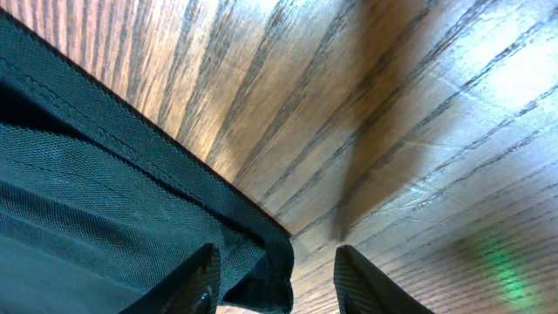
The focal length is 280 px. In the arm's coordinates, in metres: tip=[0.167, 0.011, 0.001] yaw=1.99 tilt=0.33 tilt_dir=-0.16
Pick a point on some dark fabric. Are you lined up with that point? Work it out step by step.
Dark fabric: pixel (115, 204)
Spot straight below the gripper: (281, 236)
Gap right in the image ≈ -0.062 m
Gap up in the image ≈ 0.007 m
Image right, in the arm's axes = (cos(yaw), sin(yaw)) = (cos(1.99), sin(1.99)) = (-0.407, 0.913)
Image up, in the arm's axes = (-sin(yaw), cos(yaw)) = (-0.913, -0.407)
Move = gap right * image right + gap up * image up = -0.062 * (-0.407, 0.913) + 0.007 * (-0.913, -0.407) = (0.019, -0.059) m
Target = tip + move = (0.167, 0.011) + (0.019, -0.059) = (0.186, -0.048) m
Length of the move = sqrt(0.019^2 + (-0.059)^2) = 0.062 m
Lined up (within 0.02 m)? 0.062 >= 0.02, so no
